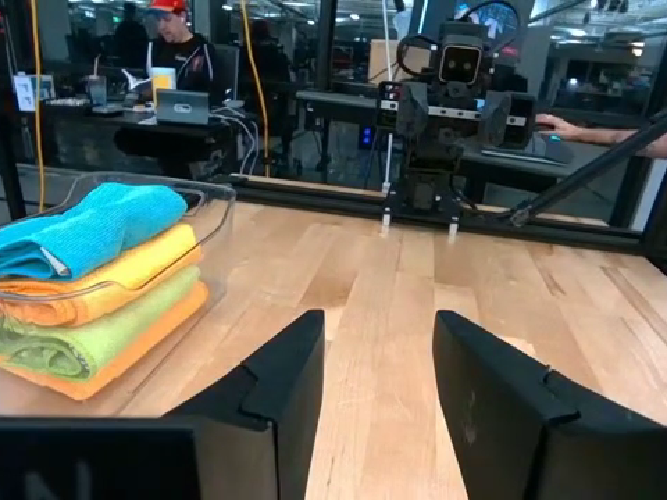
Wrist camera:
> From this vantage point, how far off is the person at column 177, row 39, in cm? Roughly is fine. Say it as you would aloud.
two hundred fifty-seven centimetres
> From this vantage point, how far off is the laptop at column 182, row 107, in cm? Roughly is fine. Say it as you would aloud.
two hundred twenty centimetres
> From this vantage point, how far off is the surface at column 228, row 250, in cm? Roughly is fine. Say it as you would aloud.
fifty-six centimetres
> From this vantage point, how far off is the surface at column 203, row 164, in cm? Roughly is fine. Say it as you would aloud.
two hundred thirty-nine centimetres
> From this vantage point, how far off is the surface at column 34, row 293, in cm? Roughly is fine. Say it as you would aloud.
thirty centimetres
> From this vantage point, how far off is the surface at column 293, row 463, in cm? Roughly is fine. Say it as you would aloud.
seven centimetres
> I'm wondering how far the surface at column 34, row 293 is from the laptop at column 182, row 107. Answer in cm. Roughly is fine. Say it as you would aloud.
two hundred ten centimetres
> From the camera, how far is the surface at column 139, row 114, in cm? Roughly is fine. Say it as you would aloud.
two hundred twenty-nine centimetres
